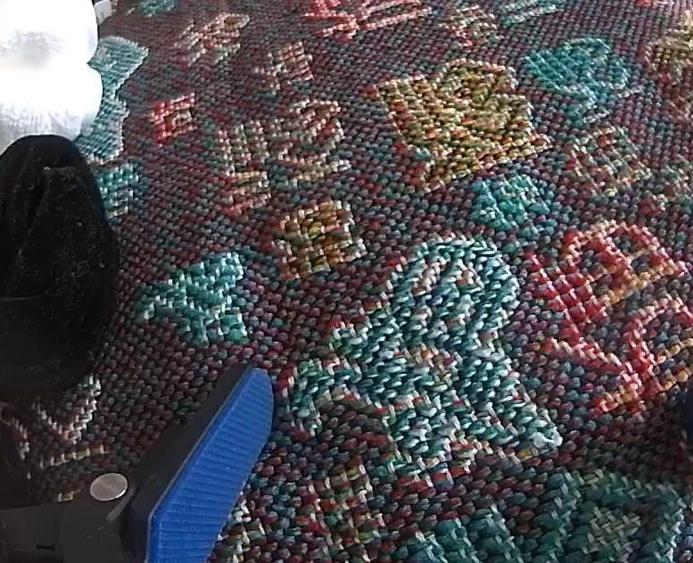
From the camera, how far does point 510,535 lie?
0.10 m

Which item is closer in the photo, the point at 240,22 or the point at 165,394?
the point at 165,394

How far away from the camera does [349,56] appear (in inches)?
7.25

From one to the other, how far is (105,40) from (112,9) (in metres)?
0.03

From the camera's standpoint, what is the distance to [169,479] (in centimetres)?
8.1

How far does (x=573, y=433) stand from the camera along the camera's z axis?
0.11 meters

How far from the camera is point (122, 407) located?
0.431 feet

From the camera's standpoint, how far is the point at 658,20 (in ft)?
0.53

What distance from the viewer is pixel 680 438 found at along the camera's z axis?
98 mm

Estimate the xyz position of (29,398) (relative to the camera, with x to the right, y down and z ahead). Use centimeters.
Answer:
(-9.2, 3.5, 13.7)

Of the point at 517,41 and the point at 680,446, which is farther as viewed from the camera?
the point at 517,41

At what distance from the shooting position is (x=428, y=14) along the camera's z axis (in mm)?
189

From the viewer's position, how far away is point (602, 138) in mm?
144

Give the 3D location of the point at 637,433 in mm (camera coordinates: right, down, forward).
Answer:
(59, 34, 101)

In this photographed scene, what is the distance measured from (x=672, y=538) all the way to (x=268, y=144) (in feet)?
0.50

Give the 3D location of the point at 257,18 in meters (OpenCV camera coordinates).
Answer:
(-0.042, -0.108, 0.212)

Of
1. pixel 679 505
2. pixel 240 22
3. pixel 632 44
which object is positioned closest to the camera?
pixel 679 505

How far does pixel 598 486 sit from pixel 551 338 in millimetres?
36

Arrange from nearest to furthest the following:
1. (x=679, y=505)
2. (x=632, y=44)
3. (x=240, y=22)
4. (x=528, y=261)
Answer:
(x=679, y=505) < (x=528, y=261) < (x=632, y=44) < (x=240, y=22)

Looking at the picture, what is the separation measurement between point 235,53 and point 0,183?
0.372 ft

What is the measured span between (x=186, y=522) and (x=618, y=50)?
0.601ft

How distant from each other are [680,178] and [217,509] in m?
0.14

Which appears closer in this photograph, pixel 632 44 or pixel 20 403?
pixel 20 403
